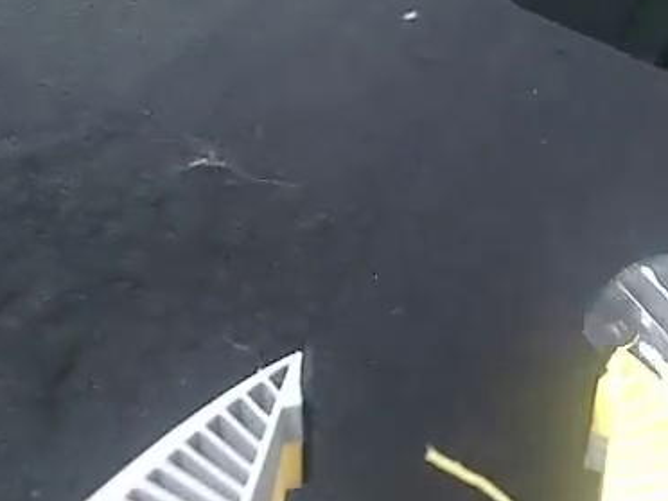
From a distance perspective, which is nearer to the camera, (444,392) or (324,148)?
(444,392)

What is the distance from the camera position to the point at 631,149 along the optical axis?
35.3 centimetres

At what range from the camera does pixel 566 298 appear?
0.928ft

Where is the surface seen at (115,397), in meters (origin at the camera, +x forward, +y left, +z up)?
(0.223, 0.058, -0.039)

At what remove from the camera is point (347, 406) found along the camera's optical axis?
0.235 metres

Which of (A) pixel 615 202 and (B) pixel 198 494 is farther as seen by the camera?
(A) pixel 615 202

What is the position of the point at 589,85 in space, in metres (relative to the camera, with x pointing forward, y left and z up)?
(0.381, -0.121, 0.078)

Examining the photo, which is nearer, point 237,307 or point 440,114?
point 237,307

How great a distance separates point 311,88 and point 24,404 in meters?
0.172

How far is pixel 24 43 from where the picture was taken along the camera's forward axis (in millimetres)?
316

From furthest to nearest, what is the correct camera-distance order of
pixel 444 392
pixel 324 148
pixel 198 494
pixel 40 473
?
pixel 324 148 > pixel 444 392 > pixel 40 473 > pixel 198 494

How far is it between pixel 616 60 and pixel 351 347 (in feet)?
0.788

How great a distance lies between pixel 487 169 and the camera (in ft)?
1.055

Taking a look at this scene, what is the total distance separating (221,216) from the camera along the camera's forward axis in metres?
0.275

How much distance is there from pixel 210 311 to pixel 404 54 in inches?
6.73

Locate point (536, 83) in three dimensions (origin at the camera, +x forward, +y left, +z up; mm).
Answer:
(372, -93, 77)

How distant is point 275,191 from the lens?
28.9cm

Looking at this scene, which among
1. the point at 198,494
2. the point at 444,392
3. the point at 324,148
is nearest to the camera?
the point at 198,494

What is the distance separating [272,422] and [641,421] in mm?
53

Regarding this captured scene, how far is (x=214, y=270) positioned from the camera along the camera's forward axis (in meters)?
0.259

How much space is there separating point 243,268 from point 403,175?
0.080 metres

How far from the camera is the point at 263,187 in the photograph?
28.9cm

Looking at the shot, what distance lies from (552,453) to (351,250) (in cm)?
9.3
